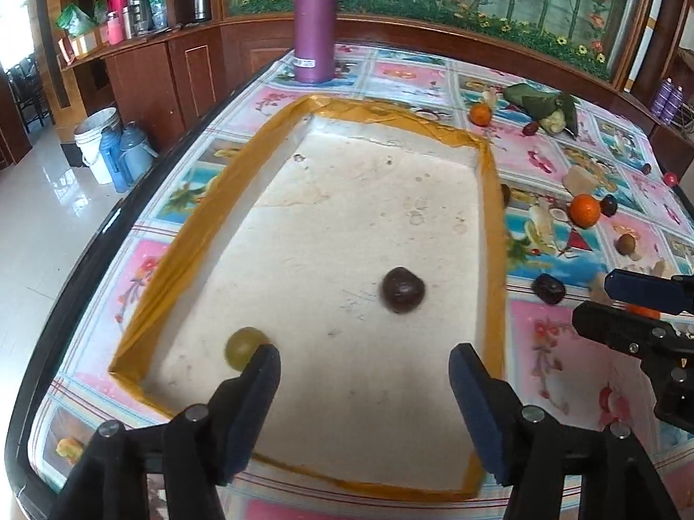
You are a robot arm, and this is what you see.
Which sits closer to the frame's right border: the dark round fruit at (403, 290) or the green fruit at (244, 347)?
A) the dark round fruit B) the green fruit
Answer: A
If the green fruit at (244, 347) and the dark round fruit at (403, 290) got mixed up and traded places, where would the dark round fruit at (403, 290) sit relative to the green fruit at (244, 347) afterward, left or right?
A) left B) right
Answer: A
